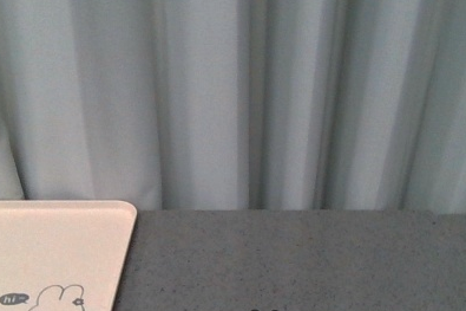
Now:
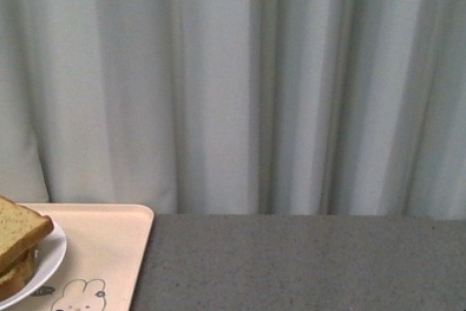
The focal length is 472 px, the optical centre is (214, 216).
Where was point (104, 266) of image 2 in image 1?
[83, 270]
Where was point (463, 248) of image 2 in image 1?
[465, 245]
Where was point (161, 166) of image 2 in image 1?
[143, 159]
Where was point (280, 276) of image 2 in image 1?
[272, 278]
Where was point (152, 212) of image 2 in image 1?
[135, 208]
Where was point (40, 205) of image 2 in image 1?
[13, 202]
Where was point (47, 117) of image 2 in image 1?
[19, 108]
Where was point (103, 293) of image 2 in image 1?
[81, 301]
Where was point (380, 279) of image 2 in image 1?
[379, 281]
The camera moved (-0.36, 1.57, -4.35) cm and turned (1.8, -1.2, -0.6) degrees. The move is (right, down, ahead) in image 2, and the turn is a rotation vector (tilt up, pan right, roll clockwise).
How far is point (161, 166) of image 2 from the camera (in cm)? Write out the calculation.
Same point in image 1: (143, 159)
Lens distortion: small
Corrected for the turn = (143, 159) rotated by (-1.8, 1.2, 0.6) degrees = (154, 173)
Disparity in x = 154 - 161 = -7 px, too small to triangulate
Estimated depth ≈ 67.0 cm
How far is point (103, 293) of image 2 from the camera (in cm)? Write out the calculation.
Same point in image 1: (81, 301)
Lens distortion: small
Corrected for the turn = (81, 301) rotated by (-1.8, 1.2, 0.6) degrees = (90, 315)
Disparity in y = 315 - 293 = 22 px
Pixels from centre = 315 - 216 = 99 px
Depth = (focal length × move down - pixels from centre × move ahead) / disparity = (472 × 1.57 - 99 × (-4.35)) / 22 = (741.04 - (-430.65)) / 22 = 1171.69 / 22 = 53.3 cm
